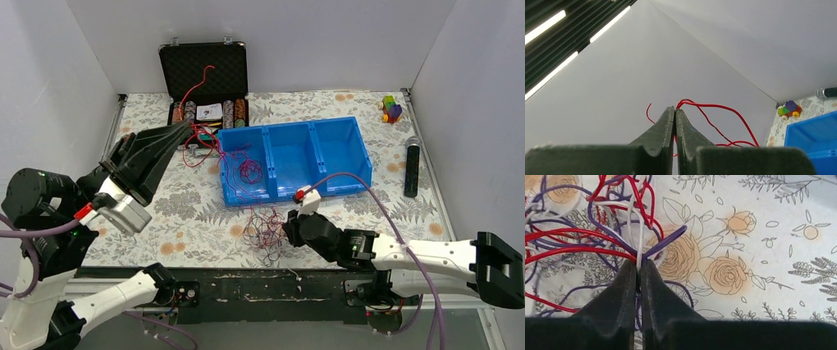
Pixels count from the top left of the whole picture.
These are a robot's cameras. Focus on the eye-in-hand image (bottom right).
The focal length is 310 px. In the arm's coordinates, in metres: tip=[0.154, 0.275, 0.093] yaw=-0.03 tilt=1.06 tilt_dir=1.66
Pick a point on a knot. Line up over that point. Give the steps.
Knot: pixel (592, 198)
Where the gripper would land: (663, 272)
Error right in the image: about -0.052 m
Error up in the image: about 0.054 m
Image right, in the arm's axes = (cos(yaw), sin(yaw)) = (cos(-0.03), sin(-0.03)) = (1.000, -0.030)
Image up, in the arm's axes = (-sin(yaw), cos(yaw)) = (0.030, 1.000)
Move = error right * image right + error up * image up = -0.052 * (1.000, -0.030) + 0.054 * (0.030, 1.000) = (-0.050, 0.056) m
New position = tip + move = (0.154, 0.275) + (-0.050, 0.056) = (0.104, 0.331) m
Length of the move = sqrt((-0.050)^2 + 0.056^2) = 0.075 m
Lined up to begin with (within 0.02 m)? 0.075 >= 0.02, so no
